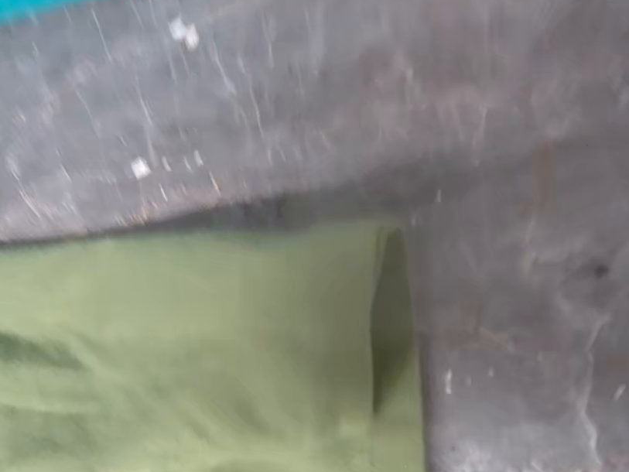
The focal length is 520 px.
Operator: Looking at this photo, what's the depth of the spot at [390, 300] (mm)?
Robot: 178 millimetres
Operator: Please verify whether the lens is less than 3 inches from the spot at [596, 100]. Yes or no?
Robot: no
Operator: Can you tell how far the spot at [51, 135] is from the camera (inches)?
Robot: 8.7 inches
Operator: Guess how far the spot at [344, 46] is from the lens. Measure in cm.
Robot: 20.0 centimetres
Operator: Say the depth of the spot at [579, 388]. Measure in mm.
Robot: 162 millimetres
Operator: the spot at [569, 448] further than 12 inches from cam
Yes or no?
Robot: no
